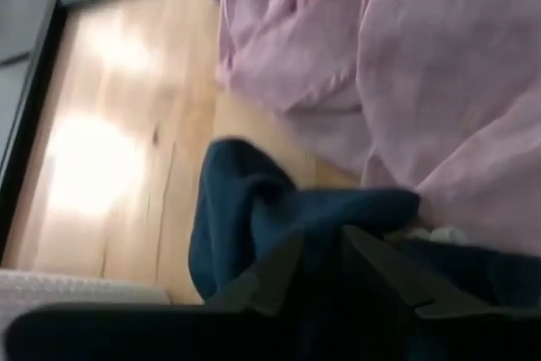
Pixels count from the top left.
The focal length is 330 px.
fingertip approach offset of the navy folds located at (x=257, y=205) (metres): 0.055
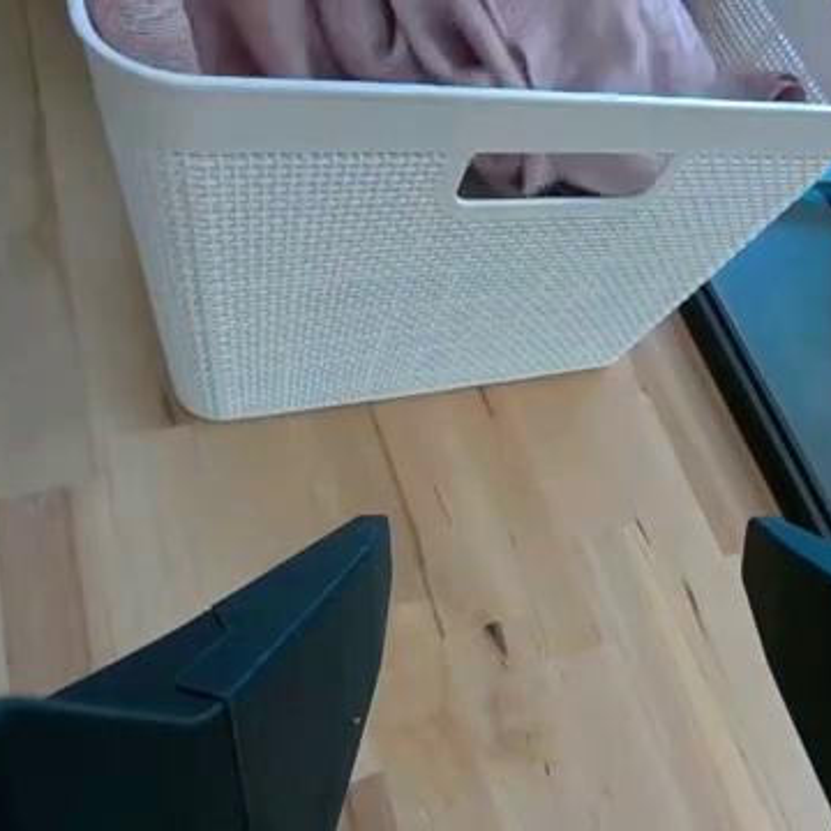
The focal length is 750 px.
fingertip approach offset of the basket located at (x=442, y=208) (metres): 0.174
